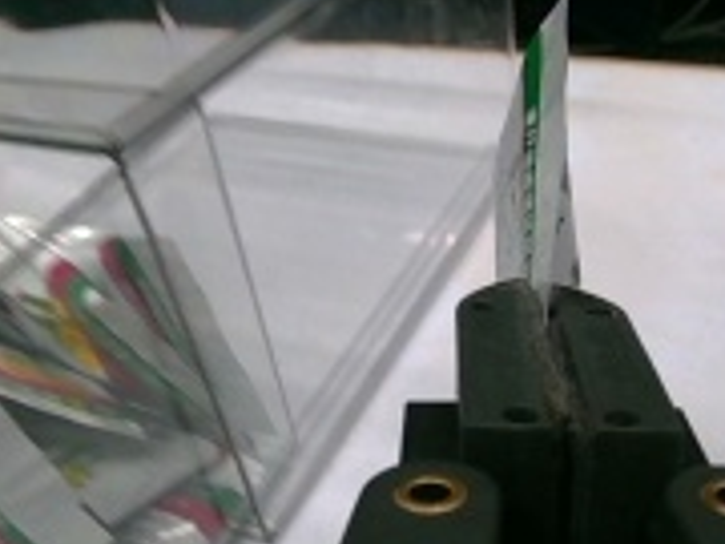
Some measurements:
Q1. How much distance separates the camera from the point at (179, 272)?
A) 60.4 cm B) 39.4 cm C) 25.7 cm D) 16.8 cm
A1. D

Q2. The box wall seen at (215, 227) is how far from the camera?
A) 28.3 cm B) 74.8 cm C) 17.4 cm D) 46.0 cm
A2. C

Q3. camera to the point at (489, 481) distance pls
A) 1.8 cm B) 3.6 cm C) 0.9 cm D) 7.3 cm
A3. D

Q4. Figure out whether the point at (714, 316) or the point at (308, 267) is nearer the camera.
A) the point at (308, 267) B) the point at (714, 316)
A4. A

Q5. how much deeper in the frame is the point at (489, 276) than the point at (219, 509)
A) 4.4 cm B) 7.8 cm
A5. B

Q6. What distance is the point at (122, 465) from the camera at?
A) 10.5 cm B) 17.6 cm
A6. B

